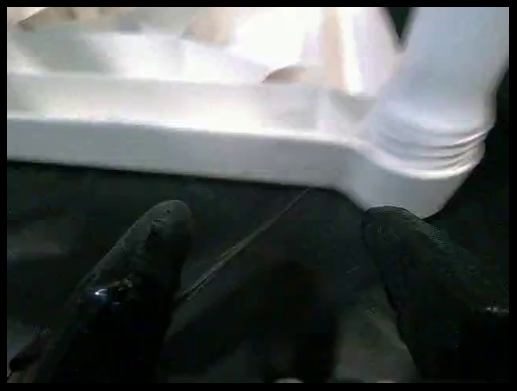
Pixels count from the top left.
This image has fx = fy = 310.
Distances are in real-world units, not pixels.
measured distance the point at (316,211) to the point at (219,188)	56 millimeters.
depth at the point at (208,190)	175 millimeters.
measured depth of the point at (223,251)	153 millimeters.
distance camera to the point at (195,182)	176 millimeters.
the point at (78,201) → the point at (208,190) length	76 millimeters.
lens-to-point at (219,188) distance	177 millimeters.
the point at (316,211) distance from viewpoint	166 millimeters.
